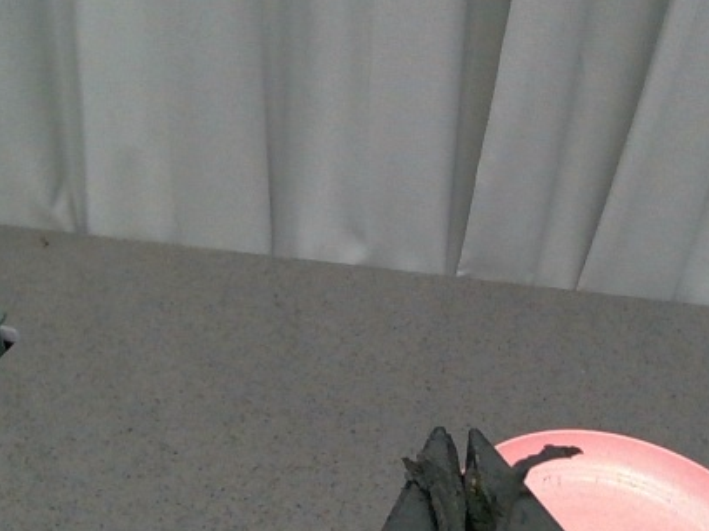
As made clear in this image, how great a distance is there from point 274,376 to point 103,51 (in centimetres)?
35.9

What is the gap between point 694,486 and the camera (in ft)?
1.475

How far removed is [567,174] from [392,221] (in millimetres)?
179

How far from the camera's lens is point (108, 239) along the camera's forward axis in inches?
30.85

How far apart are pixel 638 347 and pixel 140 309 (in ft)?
1.540

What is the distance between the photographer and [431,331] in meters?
0.646

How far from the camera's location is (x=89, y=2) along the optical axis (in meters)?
0.665

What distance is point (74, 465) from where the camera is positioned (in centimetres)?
48.0

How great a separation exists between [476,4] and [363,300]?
0.288 m

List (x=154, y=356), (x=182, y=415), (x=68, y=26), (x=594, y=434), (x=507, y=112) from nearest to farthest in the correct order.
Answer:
(x=594, y=434) → (x=182, y=415) → (x=154, y=356) → (x=507, y=112) → (x=68, y=26)

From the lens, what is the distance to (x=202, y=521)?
439mm

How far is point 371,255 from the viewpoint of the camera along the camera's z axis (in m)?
0.748

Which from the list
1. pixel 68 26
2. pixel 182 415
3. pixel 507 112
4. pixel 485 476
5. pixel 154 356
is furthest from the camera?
pixel 68 26

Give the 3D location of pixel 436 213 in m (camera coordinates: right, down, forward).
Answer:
(0.084, -0.052, 0.710)

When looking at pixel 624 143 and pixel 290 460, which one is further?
pixel 624 143

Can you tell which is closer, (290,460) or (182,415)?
(290,460)

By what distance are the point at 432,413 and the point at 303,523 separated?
0.486 feet

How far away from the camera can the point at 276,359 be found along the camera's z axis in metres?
0.598

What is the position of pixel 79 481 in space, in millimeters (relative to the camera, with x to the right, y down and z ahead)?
(-187, 147, 467)

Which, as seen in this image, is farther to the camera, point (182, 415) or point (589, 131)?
point (589, 131)

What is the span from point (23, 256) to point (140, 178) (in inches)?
5.73

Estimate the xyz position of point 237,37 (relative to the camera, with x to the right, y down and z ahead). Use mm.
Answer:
(-106, -208, 660)

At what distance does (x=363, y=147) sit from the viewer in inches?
27.31
